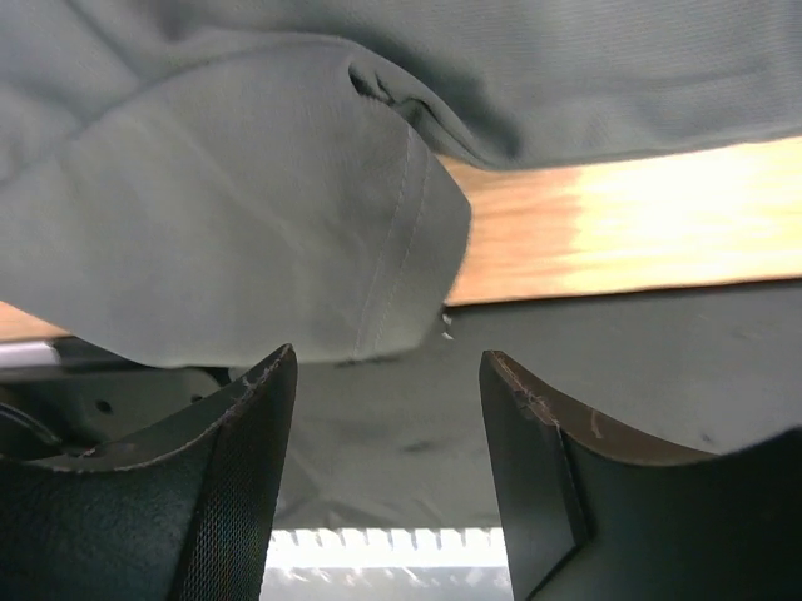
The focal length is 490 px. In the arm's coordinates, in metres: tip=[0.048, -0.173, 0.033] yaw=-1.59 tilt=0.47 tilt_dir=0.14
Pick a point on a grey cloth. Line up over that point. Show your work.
Grey cloth: at (223, 193)
Spot straight below the gripper: (396, 330)
Gap right in the image: about -0.057 m
Gap up in the image: about 0.045 m
Image right, in the arm's axes = (cos(yaw), sin(yaw)) = (cos(-1.59), sin(-1.59)) = (-0.019, -1.000)
Image up, in the arm's axes = (-sin(yaw), cos(yaw)) = (1.000, -0.019)
Move = gap right * image right + gap up * image up = -0.057 * (-0.019, -1.000) + 0.045 * (1.000, -0.019) = (0.046, 0.056) m
Target = tip + move = (0.048, -0.173) + (0.046, 0.056) = (0.094, -0.117) m
Distance to move = sqrt(0.046^2 + 0.056^2) = 0.072 m
Lined up already (within 0.02 m)? 0.072 >= 0.02, so no
